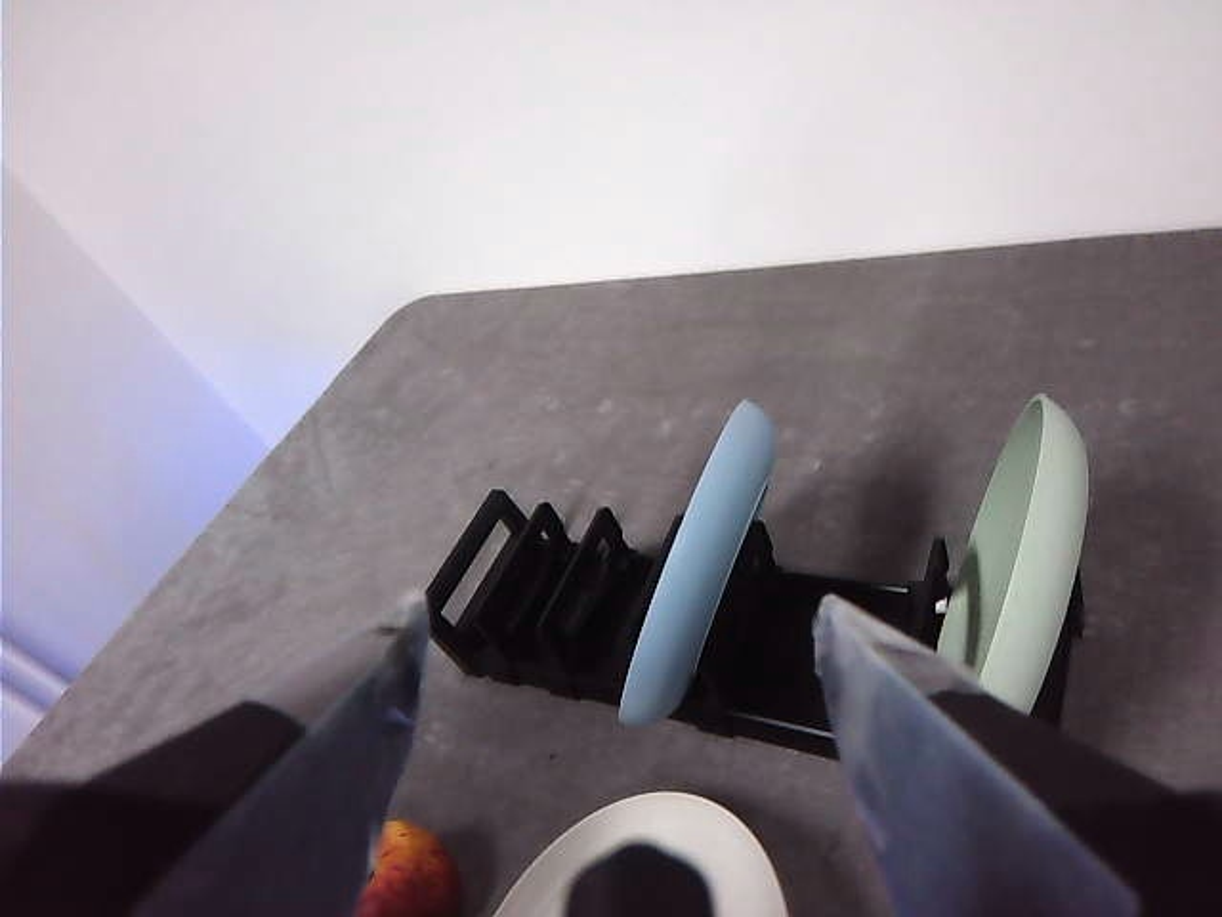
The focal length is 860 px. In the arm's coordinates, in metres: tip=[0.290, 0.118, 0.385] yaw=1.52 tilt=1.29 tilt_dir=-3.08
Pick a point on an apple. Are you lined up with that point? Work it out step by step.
Apple: at (405, 874)
Going straight down, the gripper lands: below the picture
Offset right in the picture ≈ -0.238 m
Offset up in the picture ≈ 0.140 m
Picture right, in the arm's axes = (cos(yaw), sin(yaw)) = (cos(1.52), sin(1.52)) = (0.051, 0.999)
Picture up, in the arm's axes = (-sin(yaw), cos(yaw)) = (-0.999, 0.051)
Move = offset right × picture right + offset up × picture up = -0.238 × (0.051, 0.999) + 0.140 × (-0.999, 0.051) = (-0.152, -0.231) m
Target = tip + move = (0.290, 0.118) + (-0.152, -0.231) = (0.138, -0.113) m
Length of the move = √((-0.152)² + (-0.231)²) = 0.277 m
Lined up (within 0.02 m)? 0.277 ≥ 0.02, so no
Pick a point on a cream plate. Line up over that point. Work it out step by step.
Cream plate: at (726, 835)
Going straight down, the gripper lands: below the picture
Offset right in the picture ≈ -0.061 m
Offset up in the picture ≈ 0.144 m
Picture right, in the arm's axes = (cos(yaw), sin(yaw)) = (cos(1.52), sin(1.52)) = (0.051, 0.999)
Picture up, in the arm's axes = (-sin(yaw), cos(yaw)) = (-0.999, 0.051)
Move = offset right × picture right + offset up × picture up = -0.061 × (0.051, 0.999) + 0.144 × (-0.999, 0.051) = (-0.147, -0.054) m
Target = tip + move = (0.290, 0.118) + (-0.147, -0.054) = (0.143, 0.064) m
Length of the move = √((-0.147)² + (-0.054)²) = 0.157 m
Lined up already (within 0.02 m)? 0.157 ≥ 0.02, so no
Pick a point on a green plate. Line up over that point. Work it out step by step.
Green plate: at (1022, 545)
Going straight down, the gripper lands: below the picture
Offset right in the picture ≈ 0.099 m
Offset up in the picture ≈ 0.144 m
Picture right, in the arm's axes = (cos(yaw), sin(yaw)) = (cos(1.52), sin(1.52)) = (0.051, 0.999)
Picture up, in the arm's axes = (-sin(yaw), cos(yaw)) = (-0.999, 0.051)
Move = offset right × picture right + offset up × picture up = 0.099 × (0.051, 0.999) + 0.144 × (-0.999, 0.051) = (-0.139, 0.106) m
Target = tip + move = (0.290, 0.118) + (-0.139, 0.106) = (0.151, 0.224) m
Length of the move = √((-0.139)² + 0.106²) = 0.175 m
Lined up already (within 0.02 m)? 0.175 ≥ 0.02, so no
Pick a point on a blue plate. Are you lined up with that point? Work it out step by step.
Blue plate: at (697, 554)
Going straight down, the gripper lands: below the picture
Offset right in the picture ≈ -0.029 m
Offset up in the picture ≈ 0.196 m
Picture right, in the arm's axes = (cos(yaw), sin(yaw)) = (cos(1.52), sin(1.52)) = (0.051, 0.999)
Picture up, in the arm's axes = (-sin(yaw), cos(yaw)) = (-0.999, 0.051)
Move = offset right × picture right + offset up × picture up = -0.029 × (0.051, 0.999) + 0.196 × (-0.999, 0.051) = (-0.197, -0.019) m
Target = tip + move = (0.290, 0.118) + (-0.197, -0.019) = (0.093, 0.099) m
Length of the move = √((-0.197)² + (-0.019)²) = 0.198 m
Lined up (within 0.02 m)? 0.198 ≥ 0.02, so no
